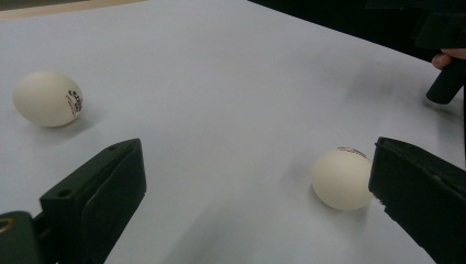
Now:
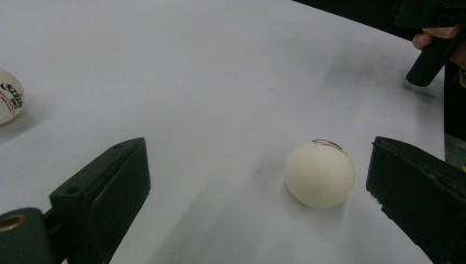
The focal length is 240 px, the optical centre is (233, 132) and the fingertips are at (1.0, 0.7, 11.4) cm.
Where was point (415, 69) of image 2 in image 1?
[435, 87]
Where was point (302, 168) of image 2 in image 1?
[329, 172]
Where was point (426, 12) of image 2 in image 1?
[445, 34]
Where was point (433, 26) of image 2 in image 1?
[452, 47]
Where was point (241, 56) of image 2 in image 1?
[267, 72]
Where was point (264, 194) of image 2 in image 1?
[291, 197]
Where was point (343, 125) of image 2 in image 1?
[364, 138]
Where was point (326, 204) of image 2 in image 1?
[351, 206]
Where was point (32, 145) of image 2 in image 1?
[87, 144]
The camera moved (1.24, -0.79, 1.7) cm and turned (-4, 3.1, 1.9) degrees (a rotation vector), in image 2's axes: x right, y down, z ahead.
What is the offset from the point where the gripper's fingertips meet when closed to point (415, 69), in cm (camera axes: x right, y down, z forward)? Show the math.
Same point in image 1: (435, 87)
Lens distortion: small
Corrected for the turn = (435, 87) rotated by (4, -3.1, -1.9) degrees = (415, 65)
Disparity in y = 65 - 69 = -4 px, too small to triangulate
Estimated depth ≈ 24.7 cm
Right of the camera ≈ 19.1 cm
Down from the camera ≈ -6.5 cm
Offset = (right, down, depth) - fingertips = (19.1, -6.5, 24.7) - (1.0, 0.7, 11.4) = (18.1, -7.2, 13.3) cm
Between the fingers? no
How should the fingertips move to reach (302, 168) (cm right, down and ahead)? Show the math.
Same point in image 1: (329, 172)
Lens distortion: small
Corrected for the turn = (329, 172) rotated by (4, -3.1, -1.9) degrees = (314, 151)
Disparity in y = 151 - 168 = -17 px
Pixels from centre = 151 - 132 = 19 px
Depth = (focal length · move down - pixels from centre · move ahead) / disparity = (240 · (-0.79) - 19 · 1.7) / (-17) = (-189.6 - 32.3) / (-17) = -221.9 / (-17) = 13.1 cm
Right of the camera = (x - centre x) · depth / focal length = (302 - 233) · 13.1 / 240 = 3.8 cm
Down from the camera = (y - centre y) · depth / focal length = (168 - 132) · 13.1 / 240 = 2.0 cm
Offset = (right, down, depth) - fingertips = (3.8, 2.0, 13.1) - (1.0, 0.7, 11.4) = (2.8, 1.3, 1.7) cm
Between the fingers? maybe
